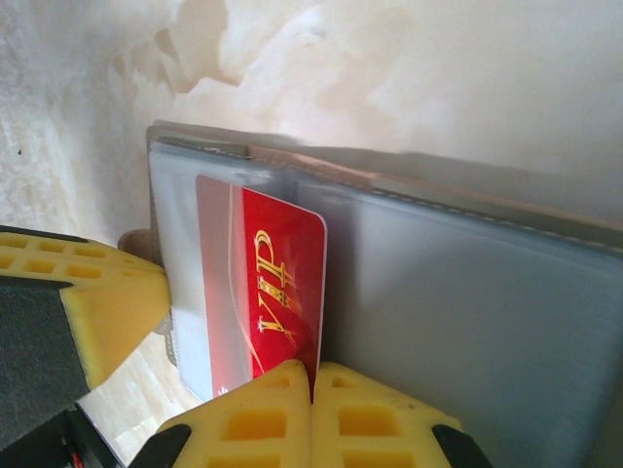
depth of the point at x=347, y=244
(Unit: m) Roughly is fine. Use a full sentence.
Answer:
The estimated depth of the point at x=347, y=244 from the camera is 0.08 m.
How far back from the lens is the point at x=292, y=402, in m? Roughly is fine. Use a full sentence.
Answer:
In camera coordinates, the point at x=292, y=402 has a depth of 0.07 m.
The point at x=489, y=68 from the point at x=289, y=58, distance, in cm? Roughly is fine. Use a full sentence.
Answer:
distance from the point at x=489, y=68 to the point at x=289, y=58 is roughly 5 cm
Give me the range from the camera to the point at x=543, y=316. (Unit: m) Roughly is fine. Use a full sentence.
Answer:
The point at x=543, y=316 sits 0.06 m from the camera.
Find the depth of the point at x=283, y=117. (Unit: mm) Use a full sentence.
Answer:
The camera is separated from the point at x=283, y=117 by 97 mm.
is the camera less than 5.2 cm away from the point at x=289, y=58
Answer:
no
